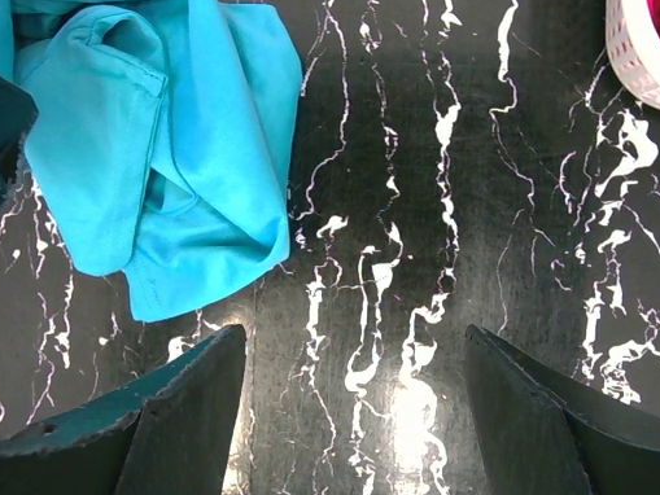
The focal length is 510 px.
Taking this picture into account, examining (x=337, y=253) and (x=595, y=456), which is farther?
(x=337, y=253)

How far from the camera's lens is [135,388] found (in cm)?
9.9

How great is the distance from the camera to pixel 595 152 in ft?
1.078

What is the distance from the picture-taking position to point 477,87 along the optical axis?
1.106 feet

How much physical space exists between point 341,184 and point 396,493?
8.76 inches

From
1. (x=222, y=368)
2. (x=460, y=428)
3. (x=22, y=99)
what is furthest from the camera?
(x=460, y=428)

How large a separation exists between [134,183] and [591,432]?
0.302m

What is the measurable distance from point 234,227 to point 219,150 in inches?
2.42

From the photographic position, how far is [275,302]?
35.9 cm

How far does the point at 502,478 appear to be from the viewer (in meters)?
0.108

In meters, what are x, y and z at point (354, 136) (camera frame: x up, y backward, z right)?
(0.075, -0.348, 0.017)

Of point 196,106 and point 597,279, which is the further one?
point 597,279

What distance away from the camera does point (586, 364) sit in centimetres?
33.3

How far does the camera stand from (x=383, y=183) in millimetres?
347

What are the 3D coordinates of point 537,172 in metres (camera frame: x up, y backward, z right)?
(0.050, -0.334, 0.139)

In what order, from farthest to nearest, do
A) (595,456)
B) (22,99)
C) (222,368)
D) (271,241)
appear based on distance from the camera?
(271,241)
(22,99)
(222,368)
(595,456)

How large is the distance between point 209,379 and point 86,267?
10.44 inches

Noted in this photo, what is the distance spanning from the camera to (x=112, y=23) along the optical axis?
0.974 ft

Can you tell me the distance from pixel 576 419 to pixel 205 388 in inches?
2.96

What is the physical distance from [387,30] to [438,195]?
4.53 inches

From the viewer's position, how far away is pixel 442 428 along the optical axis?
34.7 cm

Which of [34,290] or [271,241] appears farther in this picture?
[34,290]

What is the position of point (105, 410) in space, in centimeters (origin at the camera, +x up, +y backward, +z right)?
(-2.8, -8.7, -3.8)
